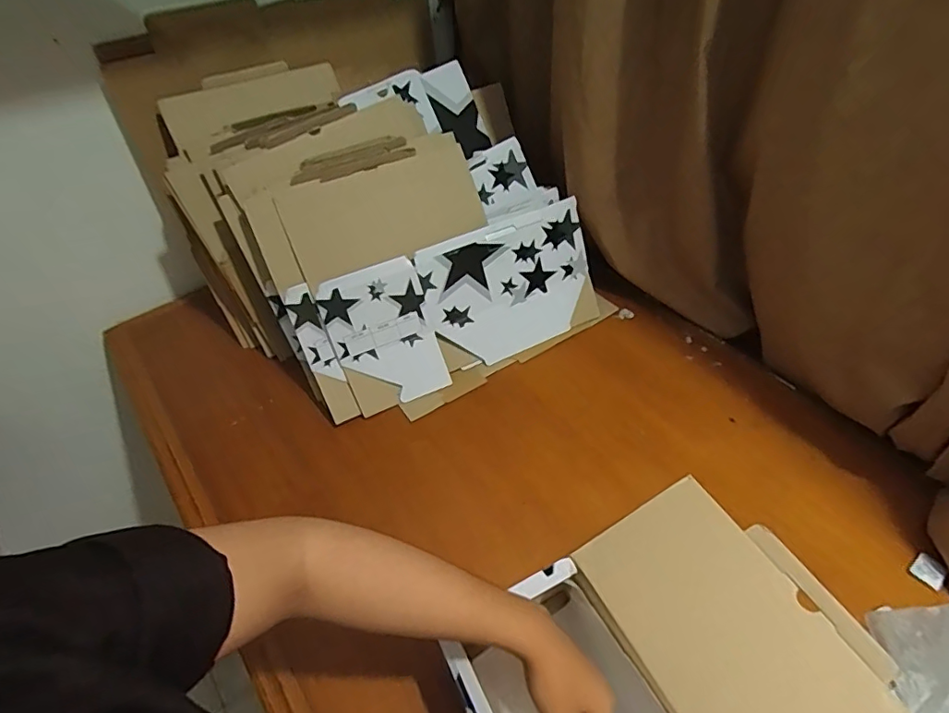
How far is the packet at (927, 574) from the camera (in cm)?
59.2
